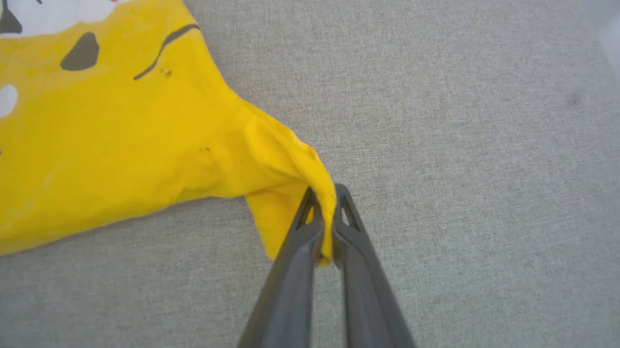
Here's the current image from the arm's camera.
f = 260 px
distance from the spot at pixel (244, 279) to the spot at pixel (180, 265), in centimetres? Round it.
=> 4 centimetres
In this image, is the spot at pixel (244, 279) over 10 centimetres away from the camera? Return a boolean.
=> True
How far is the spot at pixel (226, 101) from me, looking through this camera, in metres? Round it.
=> 0.14 metres
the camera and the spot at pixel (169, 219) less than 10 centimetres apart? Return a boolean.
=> False
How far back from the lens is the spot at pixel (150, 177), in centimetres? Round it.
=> 14 centimetres
